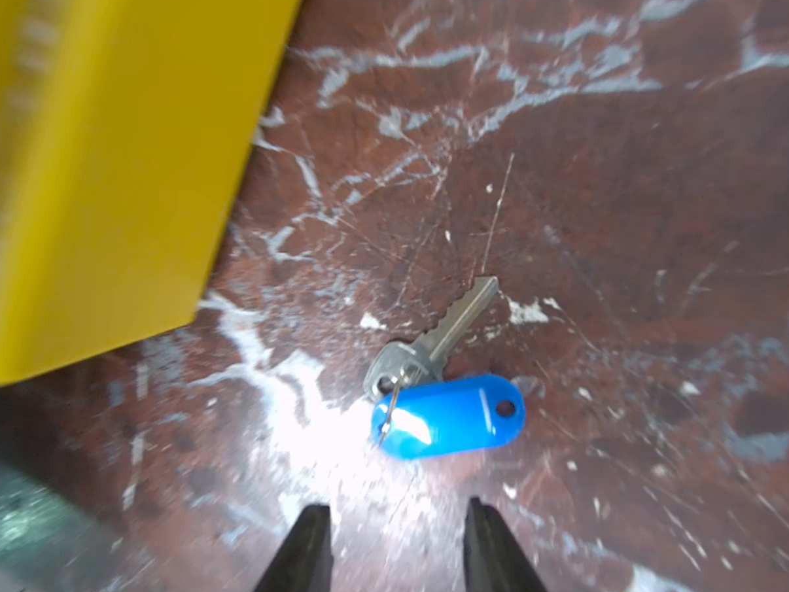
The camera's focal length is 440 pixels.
Would a 9 centimeters advance of the TCP along its approach vector fall short of the key at [407, 365]? Yes or no?
no
how far left-right is the key at [407, 365] relative to the hand
Use a full sentence.
Lining my fingers up with the key at [407, 365] takes a sideways move of 0.3 centimeters right.
What distance lies between the blue oblong plastic tag at [451, 417] and the tips of the gripper? Use a full sentence.
The blue oblong plastic tag at [451, 417] is located 4.4 centimeters from the end effector's fingertips.
